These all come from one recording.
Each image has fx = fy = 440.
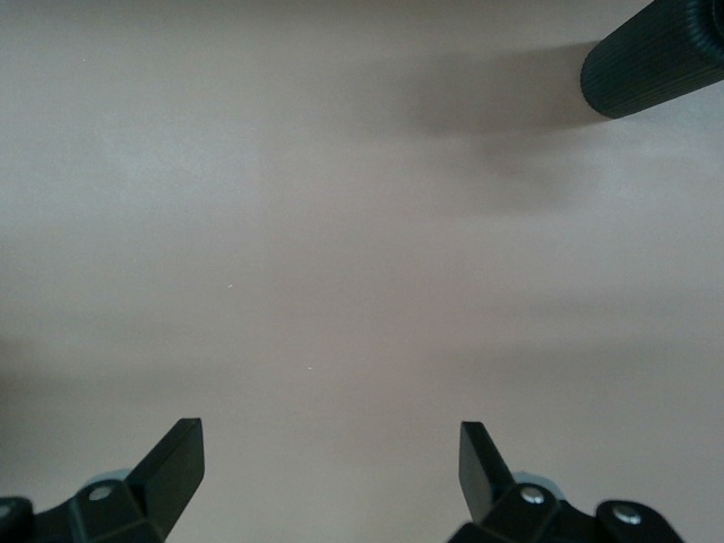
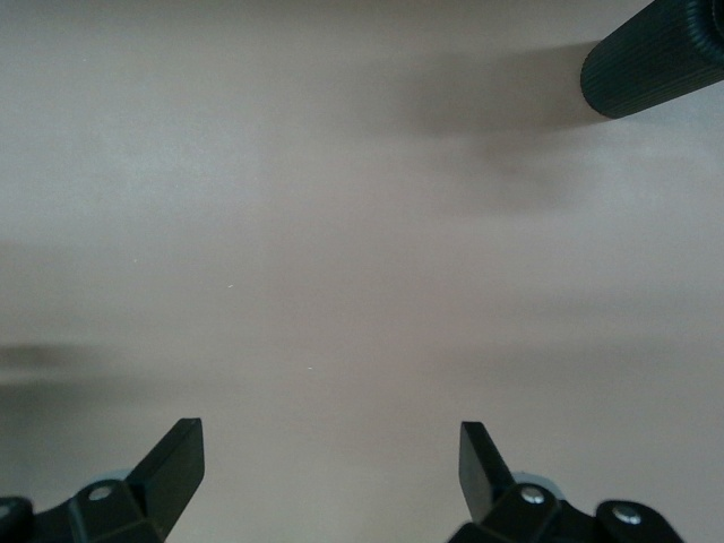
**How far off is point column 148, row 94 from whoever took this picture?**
54.6cm

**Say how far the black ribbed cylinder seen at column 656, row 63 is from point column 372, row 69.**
29.9cm

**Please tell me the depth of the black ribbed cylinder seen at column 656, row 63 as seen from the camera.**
39.4cm

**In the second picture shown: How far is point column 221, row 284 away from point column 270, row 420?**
20.0cm

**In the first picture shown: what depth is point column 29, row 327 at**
59.1cm

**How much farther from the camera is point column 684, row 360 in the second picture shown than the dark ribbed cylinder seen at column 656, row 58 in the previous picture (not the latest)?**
18.7cm

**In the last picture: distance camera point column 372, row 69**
53.7cm

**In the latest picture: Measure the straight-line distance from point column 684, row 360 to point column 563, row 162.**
31.1cm

